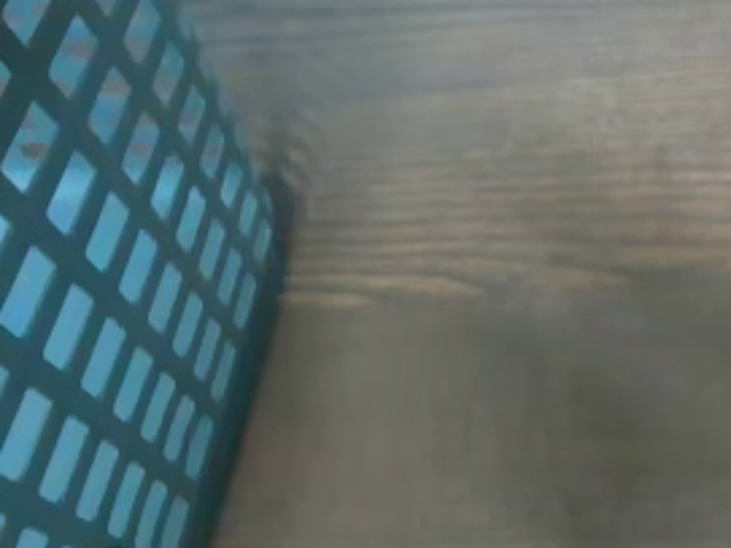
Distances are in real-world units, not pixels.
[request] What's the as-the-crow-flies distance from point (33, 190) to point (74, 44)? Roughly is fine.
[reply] 5 centimetres
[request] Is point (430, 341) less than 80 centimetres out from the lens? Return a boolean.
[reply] true
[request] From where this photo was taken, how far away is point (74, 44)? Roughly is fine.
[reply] 29 centimetres
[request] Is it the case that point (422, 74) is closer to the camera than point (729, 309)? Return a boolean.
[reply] false
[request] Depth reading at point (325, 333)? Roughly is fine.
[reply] 46 centimetres
